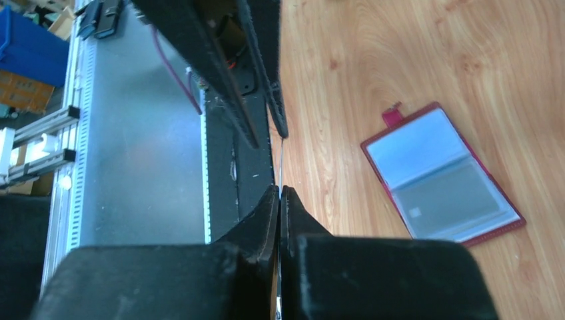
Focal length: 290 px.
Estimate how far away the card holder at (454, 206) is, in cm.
32.3
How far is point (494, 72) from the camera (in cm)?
32.3
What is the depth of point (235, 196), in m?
0.441
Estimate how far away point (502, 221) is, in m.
0.285
